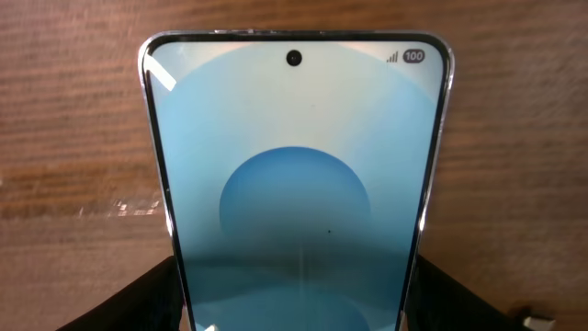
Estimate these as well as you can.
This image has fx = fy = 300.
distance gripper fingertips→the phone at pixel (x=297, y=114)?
The gap from the gripper tips to the phone at pixel (x=297, y=114) is around 5.2 centimeters.
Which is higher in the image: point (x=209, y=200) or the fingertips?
In the image, point (x=209, y=200) appears higher than the fingertips.
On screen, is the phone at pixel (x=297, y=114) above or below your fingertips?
In the shot, the phone at pixel (x=297, y=114) is above the fingertips.
